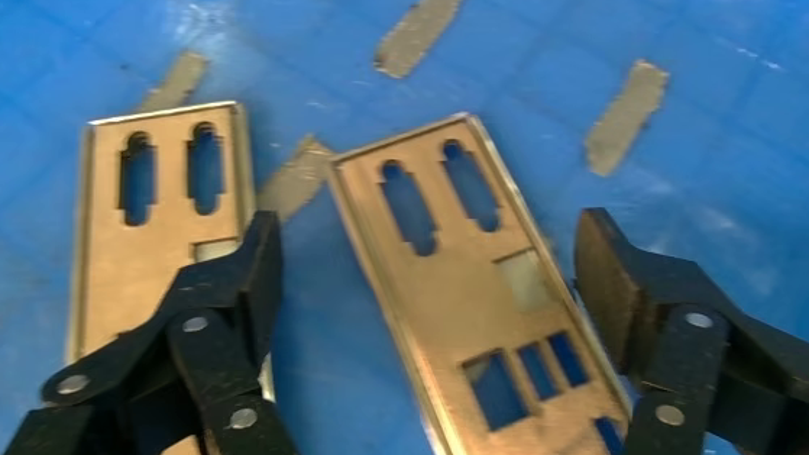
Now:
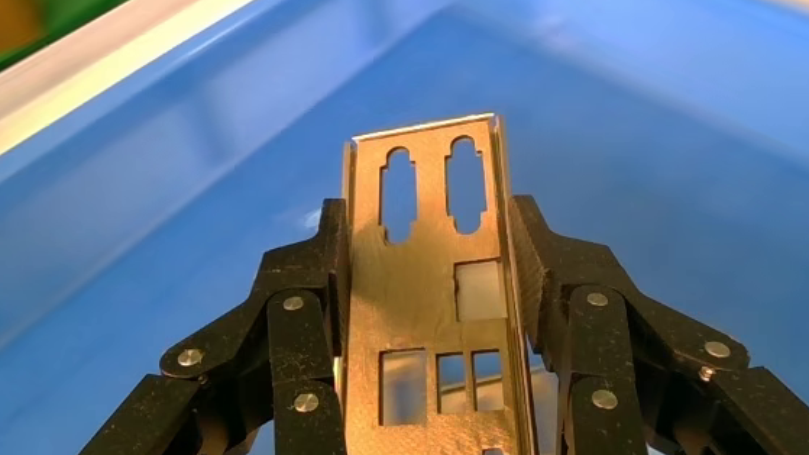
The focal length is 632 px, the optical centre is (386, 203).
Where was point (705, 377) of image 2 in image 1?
on the gripper
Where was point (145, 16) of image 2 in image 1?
out of view
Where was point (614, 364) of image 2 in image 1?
on the gripper
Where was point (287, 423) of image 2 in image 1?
on the gripper
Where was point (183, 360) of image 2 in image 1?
on the gripper
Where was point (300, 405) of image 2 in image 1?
on the gripper
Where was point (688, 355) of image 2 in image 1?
on the gripper
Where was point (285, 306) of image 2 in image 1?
on the gripper
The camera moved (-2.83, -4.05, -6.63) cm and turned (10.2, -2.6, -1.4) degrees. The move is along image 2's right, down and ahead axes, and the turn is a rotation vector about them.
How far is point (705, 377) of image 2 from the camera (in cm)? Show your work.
In image 1: it moves with the camera, so can't triangulate
Estimated depth ≈ 10.0 cm
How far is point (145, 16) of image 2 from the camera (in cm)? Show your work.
In image 1: out of view, so can't triangulate
Estimated depth ≈ 37.3 cm
